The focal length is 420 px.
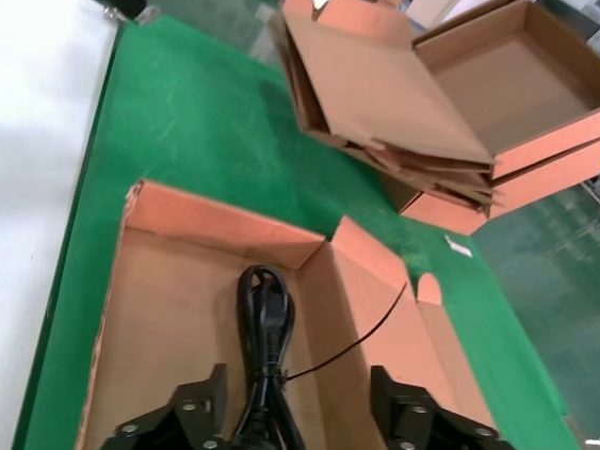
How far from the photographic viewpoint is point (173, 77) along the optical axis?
1.796ft

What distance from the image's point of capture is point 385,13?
24.32 inches

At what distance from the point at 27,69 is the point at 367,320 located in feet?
1.38

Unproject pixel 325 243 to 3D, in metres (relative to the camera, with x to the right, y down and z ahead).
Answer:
(0.025, 0.018, 0.411)

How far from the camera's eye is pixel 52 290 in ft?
0.97

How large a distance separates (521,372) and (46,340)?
1.791 ft

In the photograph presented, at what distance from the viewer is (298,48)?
0.51 meters

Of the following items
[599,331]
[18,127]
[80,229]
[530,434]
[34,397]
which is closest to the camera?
[34,397]

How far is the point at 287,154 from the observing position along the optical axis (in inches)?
22.98

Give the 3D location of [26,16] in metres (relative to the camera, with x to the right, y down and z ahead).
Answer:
(-0.315, -0.240, 0.467)

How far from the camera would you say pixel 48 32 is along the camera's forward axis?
0.47 meters

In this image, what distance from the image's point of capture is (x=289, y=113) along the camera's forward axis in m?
0.67

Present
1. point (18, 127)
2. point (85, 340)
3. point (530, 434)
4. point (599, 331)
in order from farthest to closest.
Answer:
1. point (599, 331)
2. point (530, 434)
3. point (18, 127)
4. point (85, 340)

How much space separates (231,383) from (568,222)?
17.422 ft

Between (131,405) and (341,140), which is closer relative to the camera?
(131,405)

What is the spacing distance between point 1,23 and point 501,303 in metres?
0.74

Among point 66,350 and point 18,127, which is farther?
point 18,127

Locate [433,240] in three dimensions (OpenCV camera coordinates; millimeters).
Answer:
(208, 24, 658)

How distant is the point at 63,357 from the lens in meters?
0.26

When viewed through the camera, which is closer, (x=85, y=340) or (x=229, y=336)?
(x=85, y=340)

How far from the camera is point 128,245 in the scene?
13.45 inches

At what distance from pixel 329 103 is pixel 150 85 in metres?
0.23

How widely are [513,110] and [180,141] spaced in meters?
0.48
